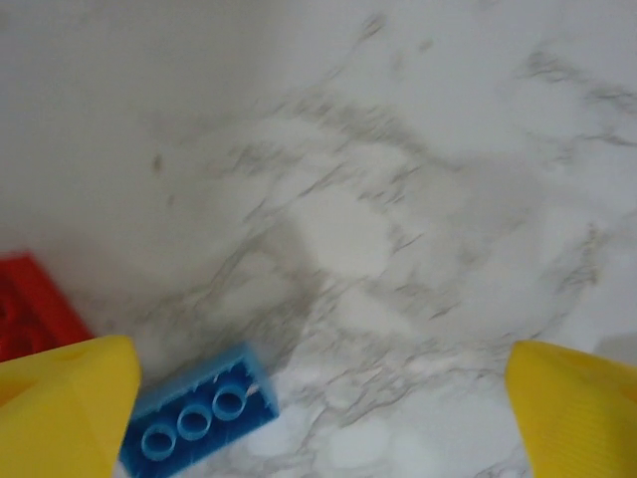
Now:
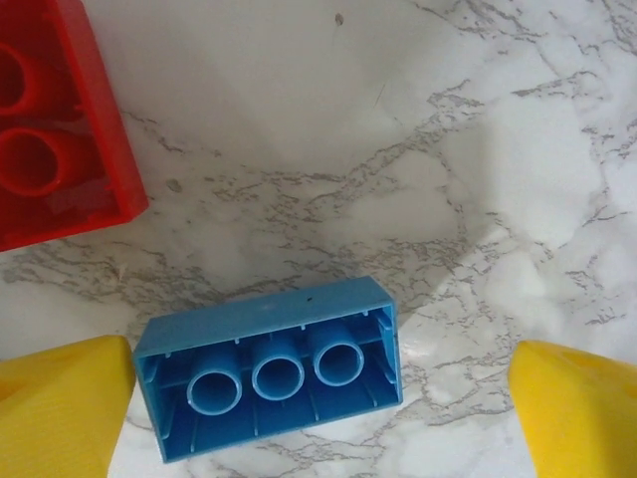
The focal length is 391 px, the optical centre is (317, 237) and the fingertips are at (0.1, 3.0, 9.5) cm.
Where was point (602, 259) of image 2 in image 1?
[419, 272]
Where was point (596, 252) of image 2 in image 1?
[413, 268]
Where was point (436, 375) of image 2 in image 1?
[329, 390]
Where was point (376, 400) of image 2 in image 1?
[261, 419]
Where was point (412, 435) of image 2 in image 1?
[332, 437]
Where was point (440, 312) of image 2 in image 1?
[312, 345]
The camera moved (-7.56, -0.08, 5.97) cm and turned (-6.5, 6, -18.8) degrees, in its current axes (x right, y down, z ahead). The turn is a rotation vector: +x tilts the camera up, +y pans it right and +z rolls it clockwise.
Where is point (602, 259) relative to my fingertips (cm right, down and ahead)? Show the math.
In image 1: (419, 272)
Lens distortion: small
Corrected for the turn = (419, 272) rotated by (6.5, -6, 18.8) degrees = (367, 252)
Parallax in x = 367 − 602 = -235 px
Pixels from centre = 367 − 317 = 50 px
Depth = (focal length × move right − pixels from centre × move ahead) ÷ parallax = (391 × (-7.56) − 50 × 5.97) ÷ (-235) = (-2955.96 − 298.5) ÷ (-235) = -3254.46 ÷ (-235) = 13.8 cm
Right of the camera ≈ 10.2 cm
Down from the camera ≈ 0.8 cm
Offset = (right, down, depth) − fingertips = (10.2, 0.8, 13.8) − (0.1, 3.0, 9.5) = (10.1, -2.2, 4.3) cm
If I closed now, would that point be between the fingertips? no
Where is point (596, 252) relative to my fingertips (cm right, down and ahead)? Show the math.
In image 1: (413, 268)
Lens distortion: small
Corrected for the turn = (413, 268) rotated by (6.5, -6, 18.8) degrees = (363, 246)
Parallax in x = 363 − 596 = -233 px
Pixels from centre = 363 − 317 = 46 px
Depth = (focal length × move right − pixels from centre × move ahead) ÷ parallax = (391 × (-7.56) − 46 × 5.97) ÷ (-233) = (-2955.96 − 274.62) ÷ (-233) = -3230.58 ÷ (-233) = 13.9 cm
Right of the camera ≈ 10.1 cm
Down from the camera ≈ 0.5 cm
Offset = (right, down, depth) − fingertips = (10.1, 0.5, 13.9) − (0.1, 3.0, 9.5) = (10.0, -2.5, 4.4) cm
If I closed now, would that point be between the fingertips? no
